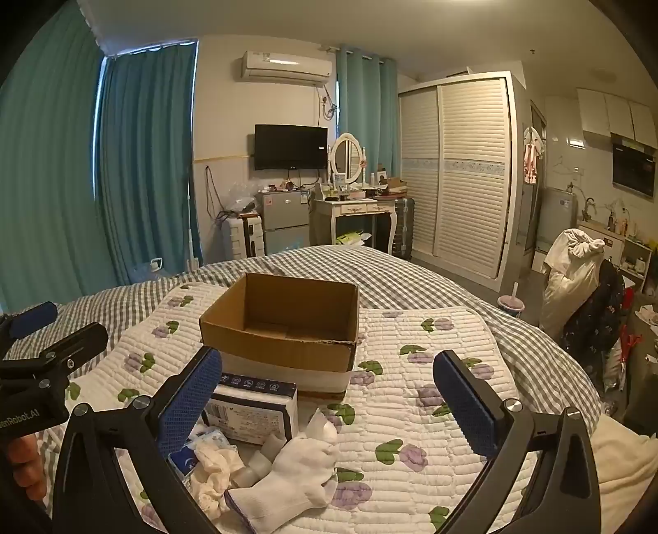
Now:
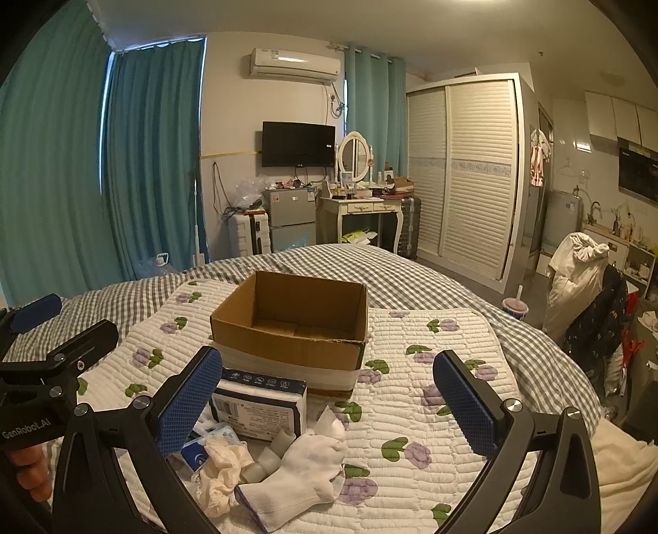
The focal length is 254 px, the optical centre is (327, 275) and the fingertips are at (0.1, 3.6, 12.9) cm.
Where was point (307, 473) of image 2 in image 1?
[298, 478]
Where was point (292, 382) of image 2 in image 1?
[282, 385]
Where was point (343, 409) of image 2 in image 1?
[336, 412]
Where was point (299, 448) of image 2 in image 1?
[290, 452]
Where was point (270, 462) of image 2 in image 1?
[261, 466]
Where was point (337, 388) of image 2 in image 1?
[329, 390]
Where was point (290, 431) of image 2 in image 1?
[281, 434]
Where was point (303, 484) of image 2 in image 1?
[294, 489]
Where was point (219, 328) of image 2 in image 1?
[209, 331]
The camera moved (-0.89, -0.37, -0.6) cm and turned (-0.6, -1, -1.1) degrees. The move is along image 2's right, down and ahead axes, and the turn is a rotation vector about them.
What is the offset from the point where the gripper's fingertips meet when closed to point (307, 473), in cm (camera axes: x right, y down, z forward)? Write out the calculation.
In image 1: (298, 478)
Lens distortion: too large to triangulate
Depth by eye: about 20.2 cm
Right of the camera: about -2.1 cm
Down from the camera: about 20.4 cm
From the fingertips = (right, down, depth) - fingertips = (-2.1, 20.4, 20.2) - (0.1, 3.6, 12.9) = (-2.2, 16.8, 7.3) cm
Between the fingers? no
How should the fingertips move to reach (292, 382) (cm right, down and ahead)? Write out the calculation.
In image 1: (282, 385)
Lens distortion: small
With the camera's turn undone = (282, 385) rotated by (0.6, 1, 1.1) degrees = (285, 381)
Disparity in x = 285 - 292 = -7 px, too small to triangulate
Depth by eye: about 28.1 cm
Right of the camera: about -4.2 cm
Down from the camera: about 12.7 cm
From the fingertips = (right, down, depth) - fingertips = (-4.2, 12.7, 28.1) - (0.1, 3.6, 12.9) = (-4.3, 9.1, 15.2) cm
Between the fingers? no
